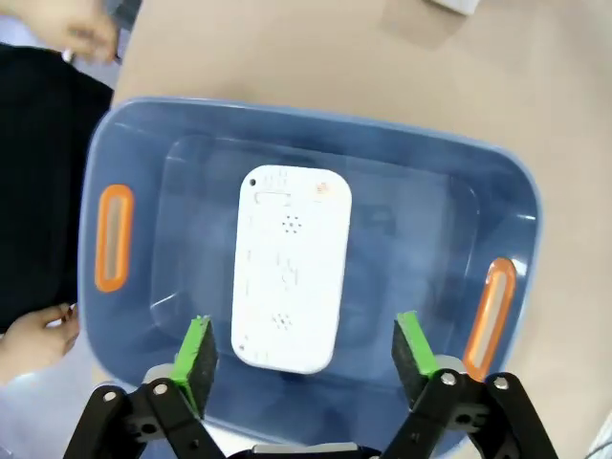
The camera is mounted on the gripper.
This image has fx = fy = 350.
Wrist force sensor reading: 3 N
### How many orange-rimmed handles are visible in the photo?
Two handles

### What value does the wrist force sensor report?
The wrist force sensor reports a value of 3 N.

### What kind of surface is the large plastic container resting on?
A light brown tabletop

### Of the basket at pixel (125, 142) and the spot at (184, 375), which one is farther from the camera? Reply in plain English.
Between the basket at pixel (125, 142) and the spot at (184, 375), the one that lies farther from the camera is the basket at pixel (125, 142).

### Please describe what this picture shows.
A robotic gripper is positioned above a blue plastic container on a light brown surface, with a flat white rounded rectangular object inside the container and part of a person visible at the left.

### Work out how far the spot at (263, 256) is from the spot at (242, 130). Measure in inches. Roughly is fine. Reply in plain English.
Measured point to point, the spot at (263, 256) and the spot at (242, 130) are 4 inches apart.

